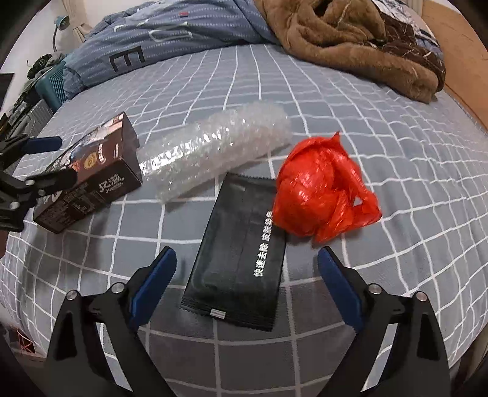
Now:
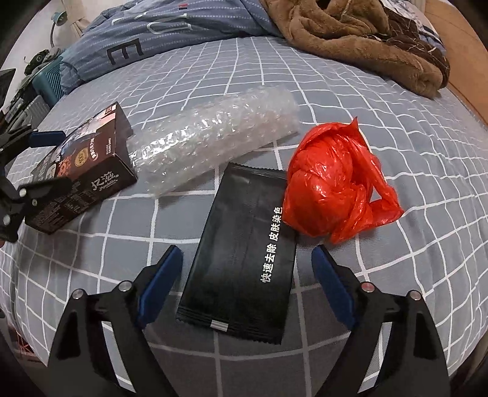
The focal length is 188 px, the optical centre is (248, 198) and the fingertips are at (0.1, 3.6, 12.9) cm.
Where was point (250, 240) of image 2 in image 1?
[245, 241]
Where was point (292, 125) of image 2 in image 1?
[285, 138]
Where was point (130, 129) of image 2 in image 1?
[136, 139]
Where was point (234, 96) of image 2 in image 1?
[232, 111]
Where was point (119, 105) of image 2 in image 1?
[125, 114]
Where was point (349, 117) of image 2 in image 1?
[339, 126]
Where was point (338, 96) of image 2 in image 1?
[331, 107]
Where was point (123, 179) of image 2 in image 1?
[128, 183]
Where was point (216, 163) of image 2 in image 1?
[216, 173]
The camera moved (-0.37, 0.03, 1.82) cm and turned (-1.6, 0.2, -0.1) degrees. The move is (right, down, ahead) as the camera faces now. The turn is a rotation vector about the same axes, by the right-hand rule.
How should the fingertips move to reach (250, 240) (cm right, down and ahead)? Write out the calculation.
Same point in image 1: (245, 241)
Lens distortion: small
With the camera's turn undone = (245, 241) rotated by (1.6, -0.2, 0.1) degrees = (244, 236)
Shift in x = 244 - 250 = -6 px, too small to triangulate
Depth ~ 11.3 cm
Right of the camera = (x - centre x) * depth / focal length = (250 - 248) * 11.3 / 188 = 0.1 cm
Down from the camera = (y - centre y) * depth / focal length = (240 - 198) * 11.3 / 188 = 2.5 cm
Offset = (right, down, depth) - fingertips = (0.1, 2.5, 11.3) - (0.1, 3.6, 12.9) = (0.0, -1.1, -1.6) cm
Between the fingers? maybe
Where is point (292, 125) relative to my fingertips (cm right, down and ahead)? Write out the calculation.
Same point in image 1: (285, 138)
Lens distortion: small
With the camera's turn undone = (285, 138) rotated by (1.6, -0.2, 0.1) degrees = (285, 132)
Shift in x = 285 - 292 = -7 px, too small to triangulate
Depth ~ 14.7 cm
Right of the camera ~ 3.7 cm
Down from the camera ~ -6.2 cm
Offset = (right, down, depth) - fingertips = (3.7, -6.2, 14.7) - (0.1, 3.6, 12.9) = (3.6, -9.8, 1.8) cm
Between the fingers? no
